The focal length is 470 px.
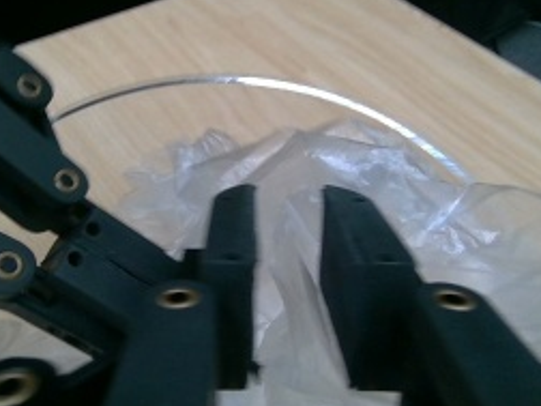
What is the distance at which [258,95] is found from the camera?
402 mm

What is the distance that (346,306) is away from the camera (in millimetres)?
83

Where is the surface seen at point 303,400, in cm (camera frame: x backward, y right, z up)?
(-24.7, 1.7, -10.4)

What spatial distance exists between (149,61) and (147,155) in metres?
0.119

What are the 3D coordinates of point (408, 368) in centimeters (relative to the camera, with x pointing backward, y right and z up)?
(-7.6, 2.2, -2.6)

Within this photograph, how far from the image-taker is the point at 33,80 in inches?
3.55

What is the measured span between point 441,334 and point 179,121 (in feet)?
1.108

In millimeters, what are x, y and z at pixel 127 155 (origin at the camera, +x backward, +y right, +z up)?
(-348, -108, 36)

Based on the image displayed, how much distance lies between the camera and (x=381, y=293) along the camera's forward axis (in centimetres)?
7.7

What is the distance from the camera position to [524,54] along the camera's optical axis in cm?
166.0

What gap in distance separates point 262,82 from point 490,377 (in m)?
0.383

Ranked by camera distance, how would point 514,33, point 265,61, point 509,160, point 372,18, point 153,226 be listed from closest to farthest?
point 153,226
point 509,160
point 265,61
point 372,18
point 514,33

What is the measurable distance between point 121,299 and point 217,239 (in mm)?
23

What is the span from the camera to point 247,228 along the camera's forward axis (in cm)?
9.0

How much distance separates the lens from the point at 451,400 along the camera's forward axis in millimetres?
56

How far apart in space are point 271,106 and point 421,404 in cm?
34.4

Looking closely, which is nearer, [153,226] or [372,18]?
[153,226]

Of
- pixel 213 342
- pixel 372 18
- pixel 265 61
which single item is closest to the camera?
pixel 213 342

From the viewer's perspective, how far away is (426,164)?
1.208 feet

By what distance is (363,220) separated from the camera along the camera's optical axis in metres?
0.094

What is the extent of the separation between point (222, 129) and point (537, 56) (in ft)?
5.484

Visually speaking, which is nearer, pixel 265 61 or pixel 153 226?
pixel 153 226

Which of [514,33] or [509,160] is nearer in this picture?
[509,160]
